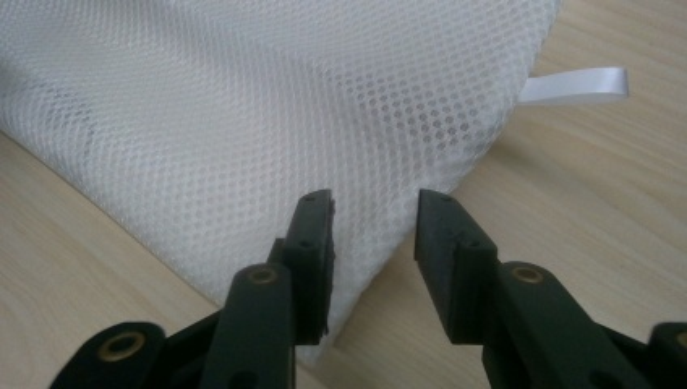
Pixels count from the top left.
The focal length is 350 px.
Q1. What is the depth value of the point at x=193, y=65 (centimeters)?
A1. It's roughly 18.2 cm from the lens.

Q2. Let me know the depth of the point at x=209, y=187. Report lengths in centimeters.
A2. 14.4 cm.

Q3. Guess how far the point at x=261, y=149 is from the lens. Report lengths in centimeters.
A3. Estimated at 15.4 cm.

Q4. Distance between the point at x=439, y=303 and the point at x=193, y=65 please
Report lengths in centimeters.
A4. Estimated: 16.9 cm.

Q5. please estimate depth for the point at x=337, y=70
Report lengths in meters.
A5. I'd say 0.164 m.

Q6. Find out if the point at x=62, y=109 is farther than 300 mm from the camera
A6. no

